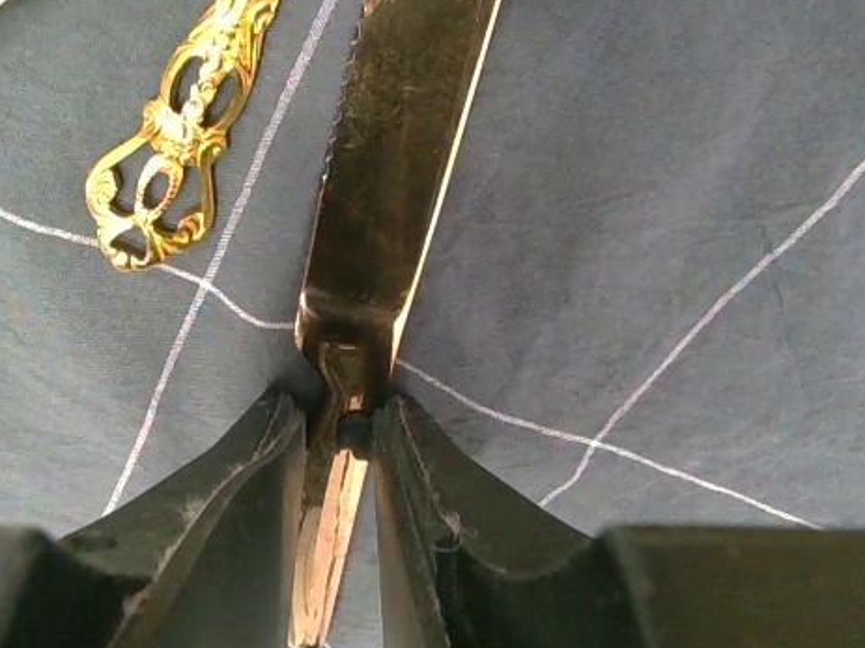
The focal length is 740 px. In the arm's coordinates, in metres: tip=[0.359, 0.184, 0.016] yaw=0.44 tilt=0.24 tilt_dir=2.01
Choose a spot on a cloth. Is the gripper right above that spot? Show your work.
Cloth: at (680, 322)
Spot straight below the gripper: (338, 403)
Error right in the image ≈ 0.063 m
Error up in the image ≈ 0.022 m
Image right, in the arm's axes = (cos(yaw), sin(yaw)) = (cos(0.44), sin(0.44)) = (0.905, 0.426)
Image up, in the arm's axes = (-sin(yaw), cos(yaw)) = (-0.426, 0.905)
Move = error right × image right + error up × image up = 0.063 × (0.905, 0.426) + 0.022 × (-0.426, 0.905) = (0.048, 0.047) m
New position = tip + move = (0.359, 0.184) + (0.048, 0.047) = (0.407, 0.231) m
Distance to move = √(0.048² + 0.047²) = 0.067 m
Lined up (within 0.02 m)? 0.067 ≥ 0.02, so no
